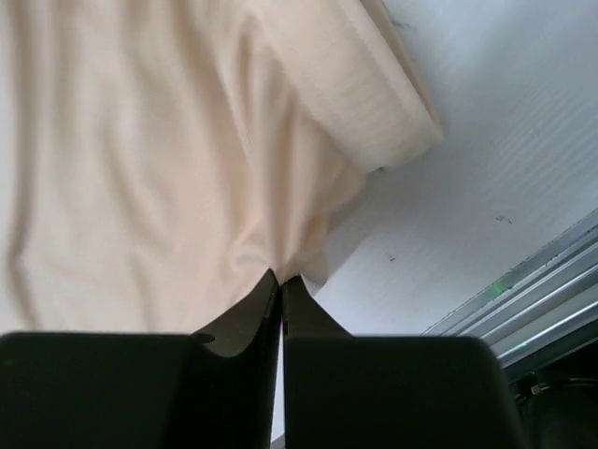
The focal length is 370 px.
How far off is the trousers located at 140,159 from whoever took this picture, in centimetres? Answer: Approximately 19.1 cm.
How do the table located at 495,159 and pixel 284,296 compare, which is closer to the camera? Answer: Pixel 284,296, I think.
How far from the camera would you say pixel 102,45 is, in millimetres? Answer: The depth is 164 mm.
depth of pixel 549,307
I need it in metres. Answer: Pixel 549,307 sits about 0.198 m away.
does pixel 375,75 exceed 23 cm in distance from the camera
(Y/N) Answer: N
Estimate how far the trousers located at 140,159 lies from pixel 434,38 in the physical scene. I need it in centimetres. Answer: Around 14.9 cm, point to point.
